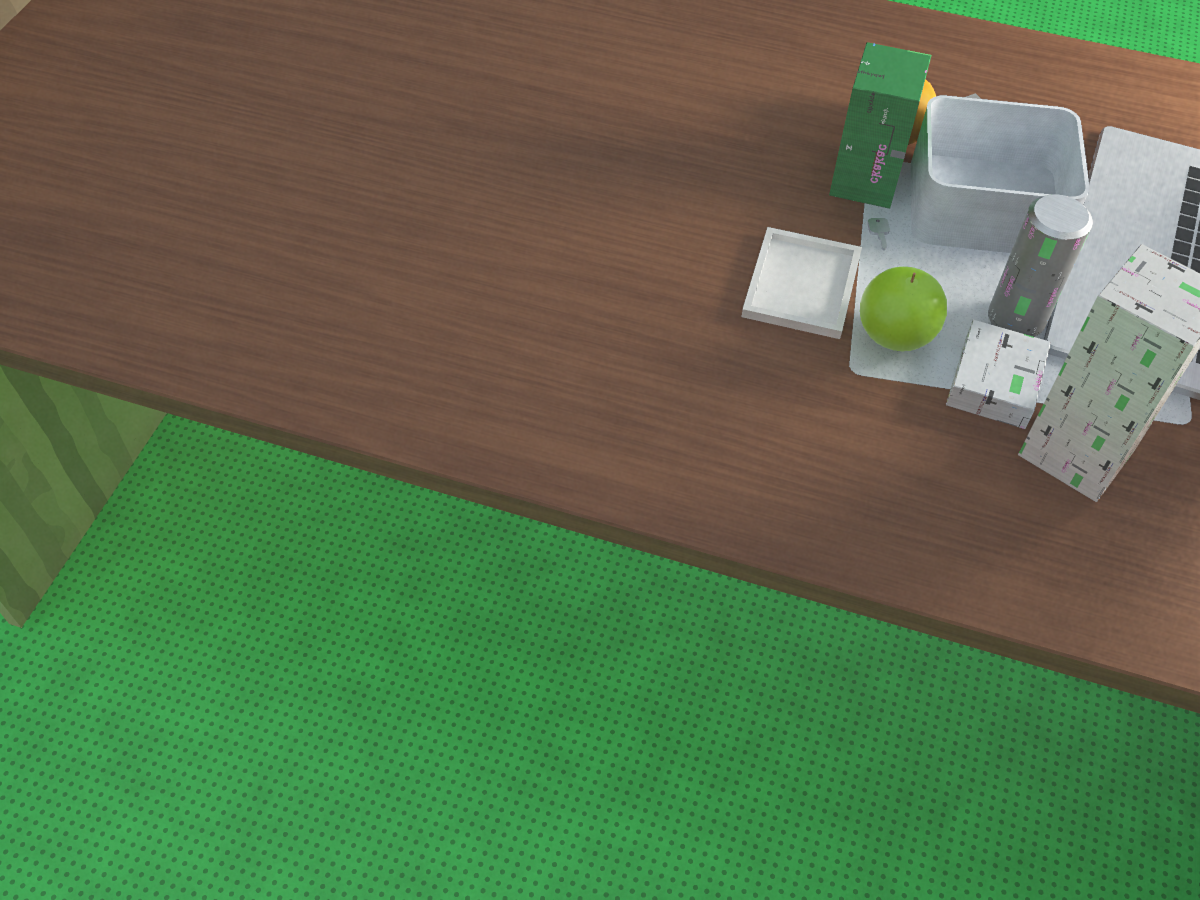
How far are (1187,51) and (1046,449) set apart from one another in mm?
1862

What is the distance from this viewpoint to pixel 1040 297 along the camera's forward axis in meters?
1.072

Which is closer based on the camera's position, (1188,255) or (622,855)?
(1188,255)

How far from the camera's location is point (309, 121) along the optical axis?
1.285m

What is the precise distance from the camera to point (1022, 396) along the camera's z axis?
104.8cm

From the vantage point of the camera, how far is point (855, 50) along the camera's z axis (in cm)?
136.5

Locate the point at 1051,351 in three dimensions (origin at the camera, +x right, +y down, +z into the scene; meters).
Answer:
(0.406, -0.089, 1.106)

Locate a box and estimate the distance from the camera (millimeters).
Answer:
(999,374), 1062 millimeters

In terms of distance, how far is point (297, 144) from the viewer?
1.264 m

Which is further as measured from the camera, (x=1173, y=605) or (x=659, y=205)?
(x=659, y=205)

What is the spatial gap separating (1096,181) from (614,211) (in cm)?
48.3

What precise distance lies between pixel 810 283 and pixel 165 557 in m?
1.078

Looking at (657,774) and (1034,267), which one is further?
(657,774)

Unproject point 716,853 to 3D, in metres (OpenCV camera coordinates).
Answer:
(0.146, 0.505, 1.538)

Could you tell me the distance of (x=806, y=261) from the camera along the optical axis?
1172 millimetres

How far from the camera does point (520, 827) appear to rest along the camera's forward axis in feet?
5.097

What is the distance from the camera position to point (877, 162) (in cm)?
117.9

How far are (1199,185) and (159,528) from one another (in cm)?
142.3
